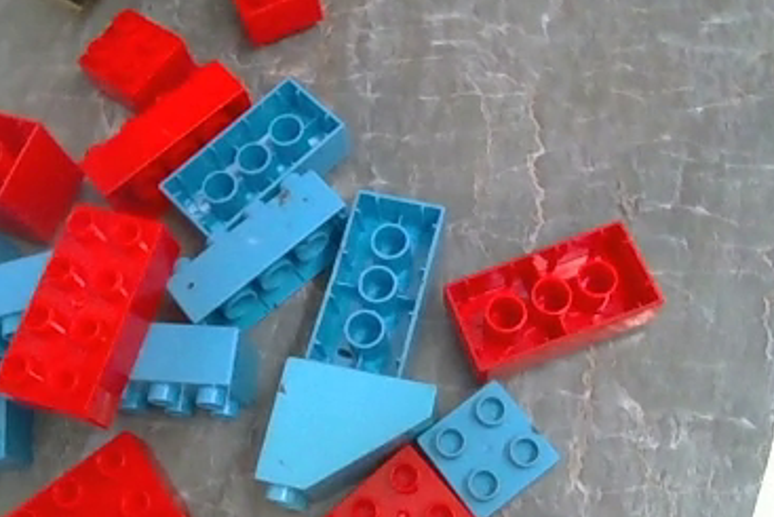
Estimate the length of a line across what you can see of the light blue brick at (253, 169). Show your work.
Actual span ≈ 6.3 cm
Opposite edges: (192, 220), (325, 110)
Apparent span = √((325 - 192)² + (220 - 110)²) = 173 px
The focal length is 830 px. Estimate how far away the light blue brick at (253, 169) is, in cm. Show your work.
Distance = focal length × actual span / apparent span = 830 × 6.3 / 173 = 30.2 cm
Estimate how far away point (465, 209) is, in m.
0.308
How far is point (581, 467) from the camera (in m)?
0.267
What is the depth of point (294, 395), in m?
0.253
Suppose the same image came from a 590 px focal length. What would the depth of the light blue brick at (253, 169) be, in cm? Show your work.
Distance = focal length × actual span / apparent span = 590 × 6.3 / 173 = 21.5 cm
